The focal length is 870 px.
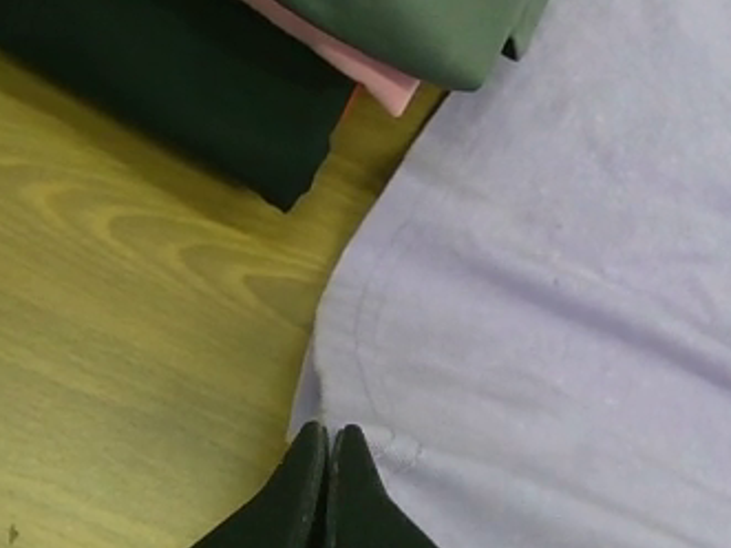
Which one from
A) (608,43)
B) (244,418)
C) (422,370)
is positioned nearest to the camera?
(244,418)

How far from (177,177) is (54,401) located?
90 mm

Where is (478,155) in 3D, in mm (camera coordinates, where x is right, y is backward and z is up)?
(44, -345, 46)

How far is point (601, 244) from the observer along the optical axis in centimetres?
34.5

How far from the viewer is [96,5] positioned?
0.273 m

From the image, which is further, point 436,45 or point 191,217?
point 191,217

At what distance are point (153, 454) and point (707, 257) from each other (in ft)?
0.768

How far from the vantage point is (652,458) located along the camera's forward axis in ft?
1.036

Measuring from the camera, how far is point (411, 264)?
319mm

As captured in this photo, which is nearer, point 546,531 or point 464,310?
point 546,531

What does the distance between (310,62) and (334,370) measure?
102 millimetres

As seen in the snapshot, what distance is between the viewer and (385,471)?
0.941 feet

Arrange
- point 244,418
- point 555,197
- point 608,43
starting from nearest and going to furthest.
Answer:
point 244,418, point 555,197, point 608,43

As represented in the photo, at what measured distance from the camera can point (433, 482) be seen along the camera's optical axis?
0.950ft

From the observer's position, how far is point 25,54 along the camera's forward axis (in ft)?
0.929

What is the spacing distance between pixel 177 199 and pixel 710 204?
220 millimetres

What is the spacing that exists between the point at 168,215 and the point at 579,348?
0.158 meters

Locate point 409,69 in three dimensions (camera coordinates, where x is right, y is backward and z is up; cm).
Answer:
(1.3, -26.4, 6.1)

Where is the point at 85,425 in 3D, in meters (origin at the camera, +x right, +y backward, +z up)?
(-0.089, -0.271, -0.048)

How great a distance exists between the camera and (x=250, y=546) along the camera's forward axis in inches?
3.52

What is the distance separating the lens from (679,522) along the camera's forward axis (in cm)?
30.9

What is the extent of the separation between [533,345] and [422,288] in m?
0.046
